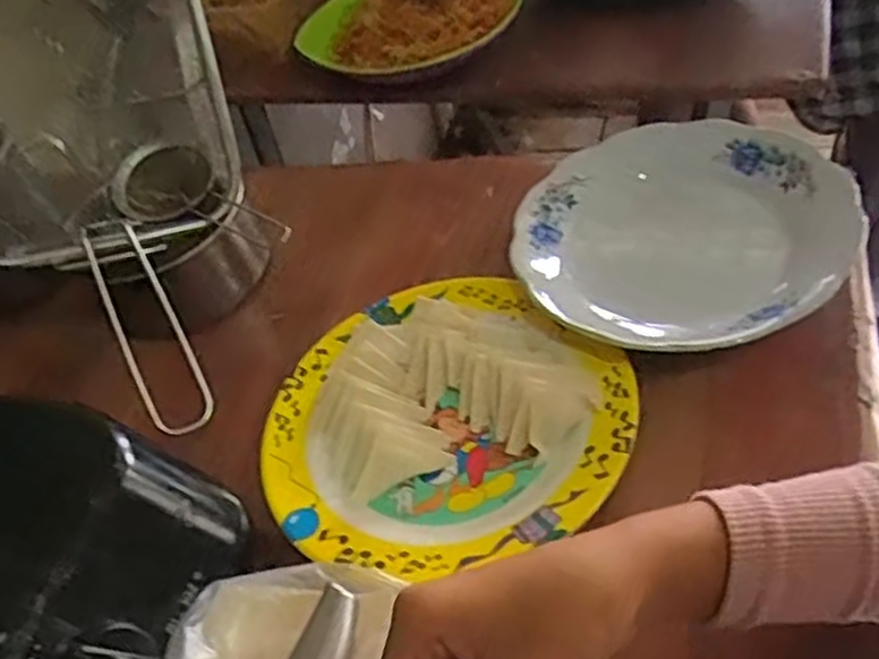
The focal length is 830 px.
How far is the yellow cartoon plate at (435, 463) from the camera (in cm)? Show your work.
Endpoints: (263, 428), (639, 428)
Actual size ≈ 21.9 cm
Apparent size = 639 − 263 = 376 px
Depth = focal length × actual size ÷ apparent size = 830 × 21.9 ÷ 376 = 48.3 cm
